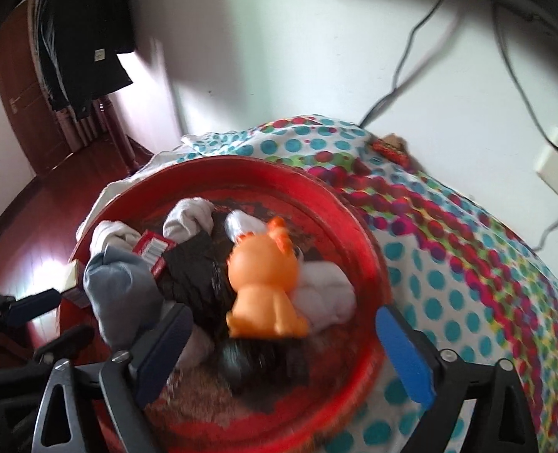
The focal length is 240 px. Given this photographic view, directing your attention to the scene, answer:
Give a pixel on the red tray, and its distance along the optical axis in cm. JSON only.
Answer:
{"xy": [347, 225], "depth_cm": 22.8}

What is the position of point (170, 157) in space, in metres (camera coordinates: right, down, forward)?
(-0.308, -0.197, 0.601)

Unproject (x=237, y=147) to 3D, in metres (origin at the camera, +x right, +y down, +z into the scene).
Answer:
(-0.061, -0.116, 0.330)

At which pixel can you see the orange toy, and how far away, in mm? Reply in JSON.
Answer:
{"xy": [264, 286], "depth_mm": 141}

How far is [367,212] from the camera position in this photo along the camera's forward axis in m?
0.270

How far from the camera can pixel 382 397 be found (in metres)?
0.144

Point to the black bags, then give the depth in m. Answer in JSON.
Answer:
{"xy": [200, 271], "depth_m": 0.169}

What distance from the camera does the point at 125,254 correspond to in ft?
0.496

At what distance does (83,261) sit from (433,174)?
506 millimetres

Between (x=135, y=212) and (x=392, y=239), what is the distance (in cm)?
31.3

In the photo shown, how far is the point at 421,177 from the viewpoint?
0.321 m

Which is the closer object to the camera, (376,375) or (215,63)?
(376,375)

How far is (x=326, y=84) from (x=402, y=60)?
0.489ft

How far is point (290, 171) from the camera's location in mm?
264

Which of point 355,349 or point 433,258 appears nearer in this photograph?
point 355,349

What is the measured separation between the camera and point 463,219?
266 millimetres

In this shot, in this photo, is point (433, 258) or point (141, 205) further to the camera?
point (141, 205)

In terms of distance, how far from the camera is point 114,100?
1.290 meters

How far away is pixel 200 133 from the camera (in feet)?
2.475

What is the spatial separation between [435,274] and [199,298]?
23.7cm
